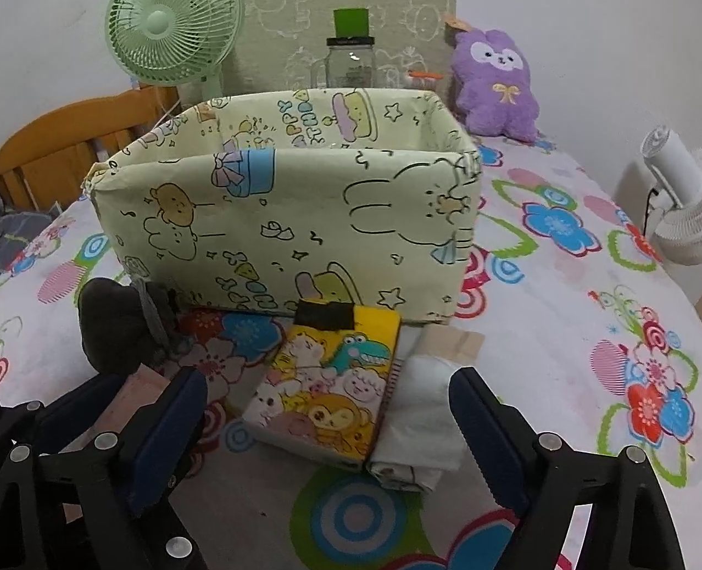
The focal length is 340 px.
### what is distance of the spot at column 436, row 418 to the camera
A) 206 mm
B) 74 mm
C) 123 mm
C)

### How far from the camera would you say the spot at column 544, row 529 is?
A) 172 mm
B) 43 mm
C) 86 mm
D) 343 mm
B)

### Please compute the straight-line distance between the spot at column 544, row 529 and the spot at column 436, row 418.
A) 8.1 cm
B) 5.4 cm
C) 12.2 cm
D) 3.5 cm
A)

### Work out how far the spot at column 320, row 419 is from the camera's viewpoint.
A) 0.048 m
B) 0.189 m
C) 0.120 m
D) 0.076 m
C)

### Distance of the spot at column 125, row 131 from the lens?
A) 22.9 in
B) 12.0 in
A)

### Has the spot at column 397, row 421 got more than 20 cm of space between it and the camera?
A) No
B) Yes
A)

